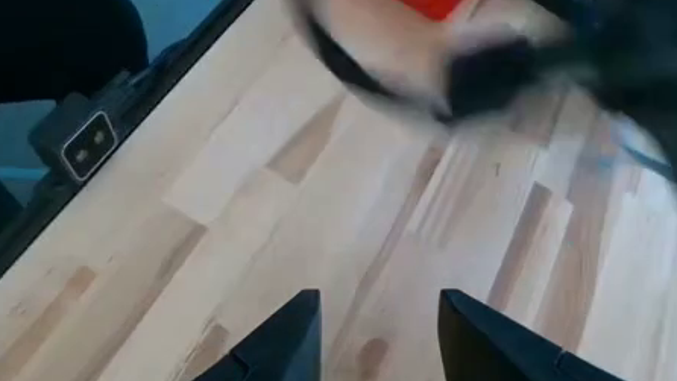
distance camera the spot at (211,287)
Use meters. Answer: 0.361 m or so.
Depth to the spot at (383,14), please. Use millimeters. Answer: The spot at (383,14) sits about 514 mm away.
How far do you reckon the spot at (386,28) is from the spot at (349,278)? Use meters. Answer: I'd say 0.265 m.
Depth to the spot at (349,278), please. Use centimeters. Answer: 38.6 cm.
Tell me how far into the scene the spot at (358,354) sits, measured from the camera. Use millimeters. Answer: 363 mm, roughly.
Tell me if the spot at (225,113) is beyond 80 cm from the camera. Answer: No
